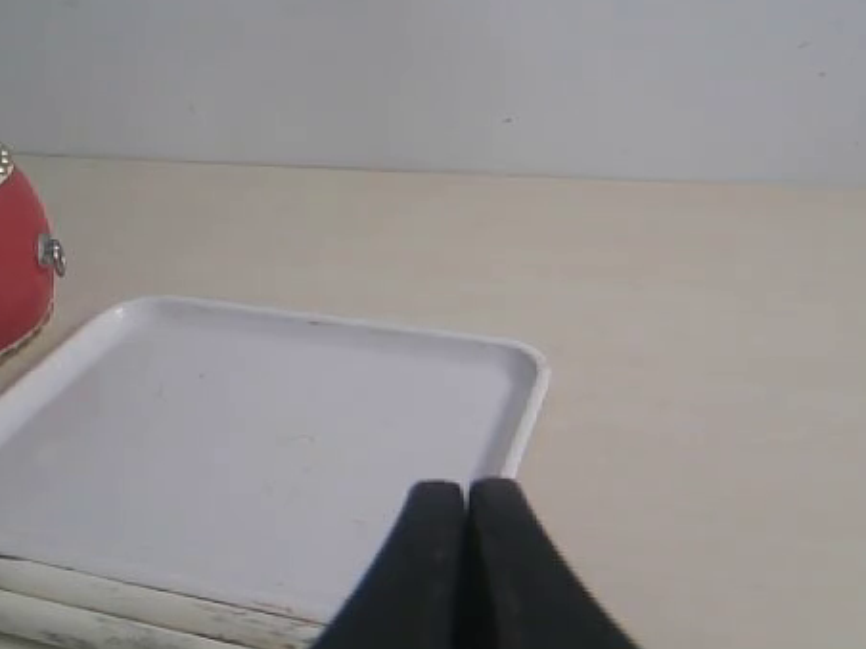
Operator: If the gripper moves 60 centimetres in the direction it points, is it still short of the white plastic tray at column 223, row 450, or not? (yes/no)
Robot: no
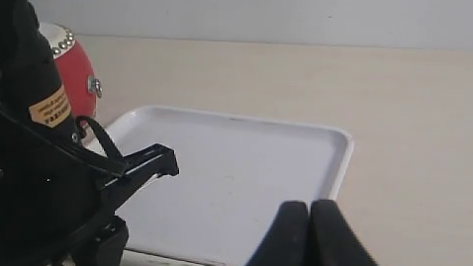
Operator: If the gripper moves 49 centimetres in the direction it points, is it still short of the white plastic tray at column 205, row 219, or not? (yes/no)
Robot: no
